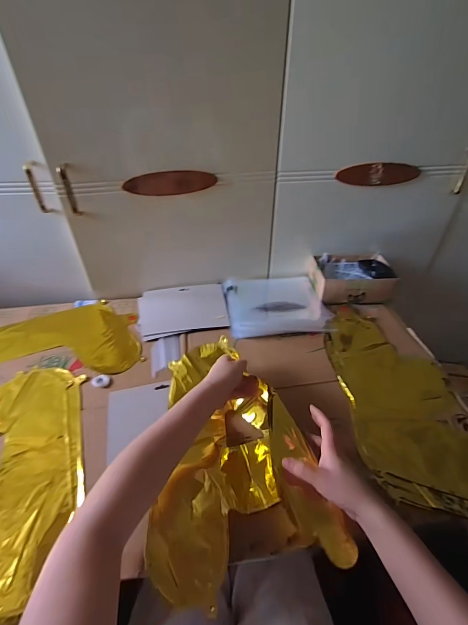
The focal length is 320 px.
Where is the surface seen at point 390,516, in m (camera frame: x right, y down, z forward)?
(0.182, 0.236, 0.376)

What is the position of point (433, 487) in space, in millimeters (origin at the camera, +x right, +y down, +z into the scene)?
(305, 266, 495)

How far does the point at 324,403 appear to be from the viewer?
23.76 inches

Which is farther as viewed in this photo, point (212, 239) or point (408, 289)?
point (408, 289)

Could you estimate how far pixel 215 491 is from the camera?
17.87 inches

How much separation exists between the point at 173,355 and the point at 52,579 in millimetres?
430

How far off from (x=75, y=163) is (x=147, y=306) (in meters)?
0.34

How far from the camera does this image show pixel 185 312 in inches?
31.33

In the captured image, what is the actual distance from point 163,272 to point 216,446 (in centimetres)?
49.2

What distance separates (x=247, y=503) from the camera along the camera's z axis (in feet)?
1.52

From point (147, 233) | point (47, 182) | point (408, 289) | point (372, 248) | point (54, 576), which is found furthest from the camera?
point (408, 289)

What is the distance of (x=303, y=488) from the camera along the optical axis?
0.46 m

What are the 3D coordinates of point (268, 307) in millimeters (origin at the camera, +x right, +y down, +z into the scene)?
(84, -12, 779)

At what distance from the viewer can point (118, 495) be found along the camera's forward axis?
12.86 inches

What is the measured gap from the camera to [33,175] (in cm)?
65.0

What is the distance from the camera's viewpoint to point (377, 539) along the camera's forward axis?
0.38 metres

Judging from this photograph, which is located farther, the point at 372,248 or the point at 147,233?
the point at 372,248

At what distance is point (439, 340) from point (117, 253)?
1.42 m

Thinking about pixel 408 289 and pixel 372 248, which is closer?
pixel 372 248

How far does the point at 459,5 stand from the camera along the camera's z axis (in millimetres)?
620

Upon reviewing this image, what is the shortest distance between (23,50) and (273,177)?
48.7 centimetres

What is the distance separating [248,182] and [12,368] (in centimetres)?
65.3

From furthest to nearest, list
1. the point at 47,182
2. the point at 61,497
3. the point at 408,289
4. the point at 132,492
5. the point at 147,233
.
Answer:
the point at 408,289
the point at 147,233
the point at 47,182
the point at 61,497
the point at 132,492
